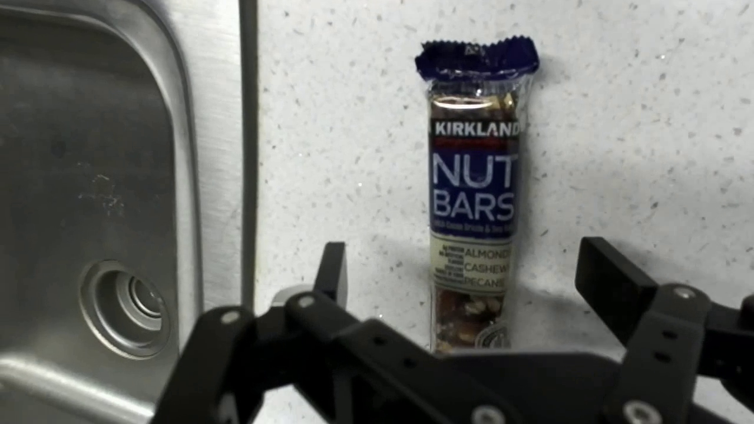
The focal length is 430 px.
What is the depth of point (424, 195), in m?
0.182
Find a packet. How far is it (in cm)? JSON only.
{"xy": [478, 75], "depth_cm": 15.5}
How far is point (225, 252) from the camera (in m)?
0.210
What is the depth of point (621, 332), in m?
0.133
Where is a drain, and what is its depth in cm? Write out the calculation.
Position in the image: (124, 310)
Edges: (82, 284), (167, 339)
Size in pixels = √((167 - 82)² + (339 - 284)²) = 101 px
Real size ≈ 10.8 cm
Distance from the camera = focal length × real size / size in pixels = 430 × 10.8 / 101 = 46.0 cm
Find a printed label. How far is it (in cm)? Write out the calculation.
Position in the image: (472, 145)
Edges: (470, 293), (475, 121)
Size in pixels = √((475 - 470)² + (293 - 121)²) = 172 px
Real size ≈ 6.6 cm
Distance from the camera = focal length × real size / size in pixels = 430 × 6.6 / 172 = 16.5 cm
